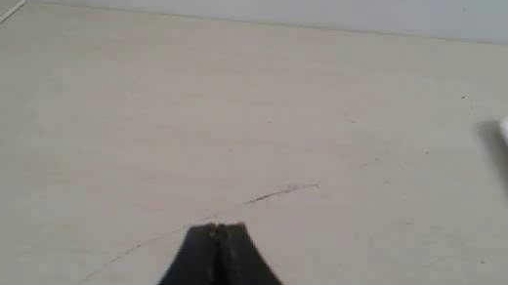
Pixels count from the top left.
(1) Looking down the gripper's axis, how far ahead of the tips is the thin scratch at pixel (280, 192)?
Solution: Approximately 247 millimetres.
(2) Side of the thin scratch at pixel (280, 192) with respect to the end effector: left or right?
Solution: Right.
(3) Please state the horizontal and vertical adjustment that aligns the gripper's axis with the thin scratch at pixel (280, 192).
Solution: Right by 57 millimetres / down by 111 millimetres.
